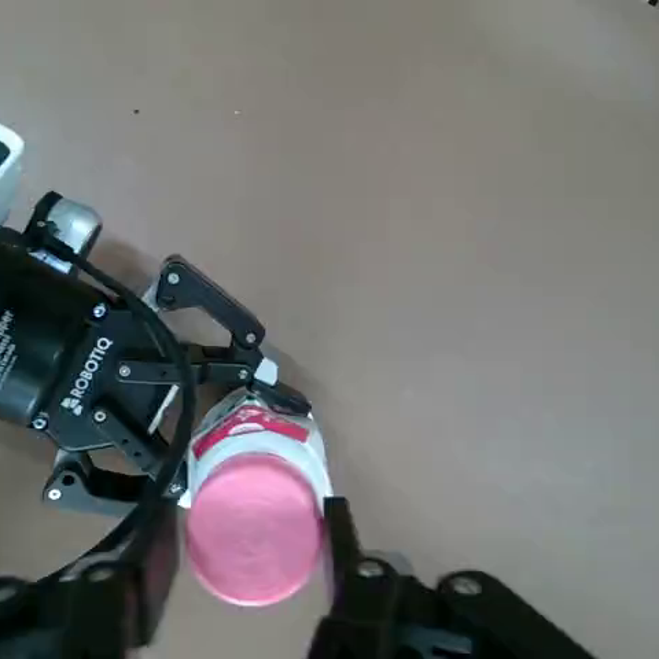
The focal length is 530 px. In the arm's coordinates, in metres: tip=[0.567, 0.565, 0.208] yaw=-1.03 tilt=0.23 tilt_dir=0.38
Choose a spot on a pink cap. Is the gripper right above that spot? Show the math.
Pink cap: pixel (254, 533)
Where the gripper would land: (251, 518)
Offset right in the picture ≈ 0.001 m
Offset up in the picture ≈ -0.004 m
Picture right, in the arm's axes = (cos(yaw), sin(yaw)) = (cos(-1.03), sin(-1.03)) = (0.515, -0.857)
Picture up, in the arm's axes = (-sin(yaw), cos(yaw)) = (0.857, 0.515)
Move = offset right · picture right + offset up · picture up = 0.001 · (0.515, -0.857) + (-0.004) · (0.857, 0.515) = (-0.003, -0.003) m
New position = tip + move = (0.567, 0.565) + (-0.003, -0.003) = (0.564, 0.562) m
Distance to move = √((-0.003)² + (-0.003)²) = 0.004 m
Lined up (within 0.02 m)? 0.004 < 0.02, so yes
